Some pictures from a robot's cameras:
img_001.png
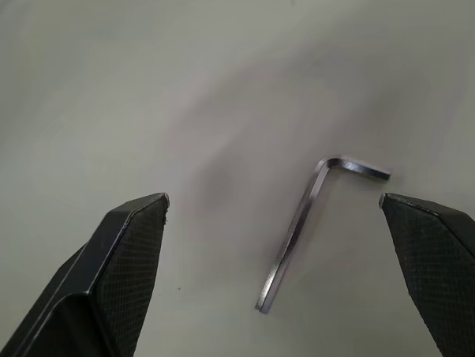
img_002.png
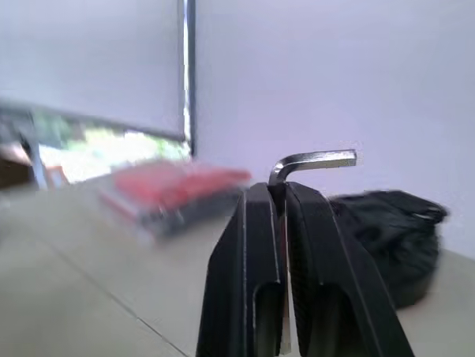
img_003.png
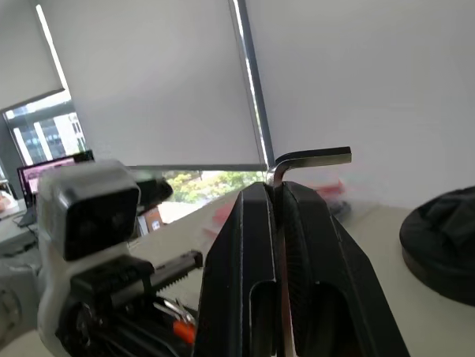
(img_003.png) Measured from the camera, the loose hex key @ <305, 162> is 0.103 m away.
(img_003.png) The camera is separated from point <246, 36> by 0.842 m.
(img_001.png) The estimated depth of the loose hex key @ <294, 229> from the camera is 0.124 m.
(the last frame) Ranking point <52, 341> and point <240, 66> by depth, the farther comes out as point <240, 66>.
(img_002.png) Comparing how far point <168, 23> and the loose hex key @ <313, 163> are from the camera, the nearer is the loose hex key @ <313, 163>.
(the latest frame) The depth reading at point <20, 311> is 0.192 m.
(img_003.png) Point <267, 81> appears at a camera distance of 0.861 m.
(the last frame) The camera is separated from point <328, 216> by 0.075 m.
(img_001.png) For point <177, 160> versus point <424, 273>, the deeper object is point <177, 160>.
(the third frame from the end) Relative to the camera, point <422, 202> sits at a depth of 0.086 m.
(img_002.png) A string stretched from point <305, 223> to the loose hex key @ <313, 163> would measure 0.031 m.
